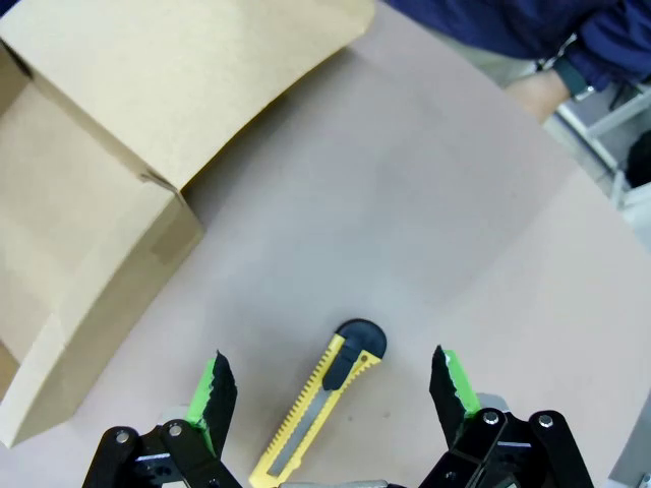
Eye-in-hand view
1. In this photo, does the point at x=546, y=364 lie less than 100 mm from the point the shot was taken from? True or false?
False
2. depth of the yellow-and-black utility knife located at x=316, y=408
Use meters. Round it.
Approximately 0.23 m
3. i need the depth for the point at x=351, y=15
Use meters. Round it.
Approximately 0.23 m
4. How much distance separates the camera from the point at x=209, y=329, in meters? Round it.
Approximately 0.24 m
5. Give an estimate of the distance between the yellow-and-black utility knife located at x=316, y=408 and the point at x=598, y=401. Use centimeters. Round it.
Approximately 28 cm
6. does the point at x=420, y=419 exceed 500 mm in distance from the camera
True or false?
False
